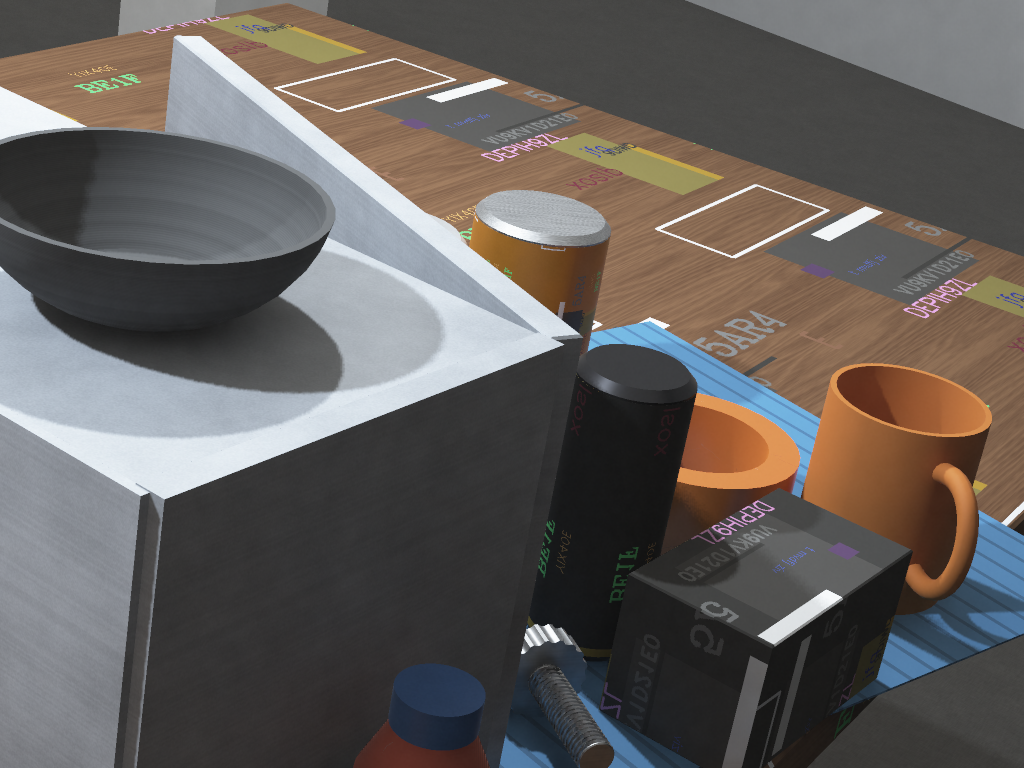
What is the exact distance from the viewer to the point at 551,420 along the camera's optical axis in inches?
28.35

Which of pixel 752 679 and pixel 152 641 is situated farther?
pixel 752 679

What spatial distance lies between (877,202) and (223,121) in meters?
2.88

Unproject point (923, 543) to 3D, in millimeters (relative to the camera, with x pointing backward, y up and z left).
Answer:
(-952, -76, -195)

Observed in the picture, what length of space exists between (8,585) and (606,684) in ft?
1.03

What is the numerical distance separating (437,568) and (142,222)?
16.1cm

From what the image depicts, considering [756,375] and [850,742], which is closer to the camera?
[756,375]

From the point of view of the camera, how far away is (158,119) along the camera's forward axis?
1452mm

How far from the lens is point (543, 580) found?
0.88m

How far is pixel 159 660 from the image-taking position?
1.907 ft

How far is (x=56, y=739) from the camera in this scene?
0.61 m

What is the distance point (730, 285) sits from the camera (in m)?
1.34

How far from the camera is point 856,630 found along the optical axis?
33.93 inches

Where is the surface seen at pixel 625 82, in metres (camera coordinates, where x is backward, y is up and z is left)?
(-4.128, 0.621, -0.234)

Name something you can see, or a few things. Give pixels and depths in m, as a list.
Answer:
- box (753, 631): 0.796 m
- can (611, 488): 0.844 m

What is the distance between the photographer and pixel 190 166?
714mm

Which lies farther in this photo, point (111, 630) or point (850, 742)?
point (850, 742)

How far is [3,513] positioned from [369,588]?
0.408 feet
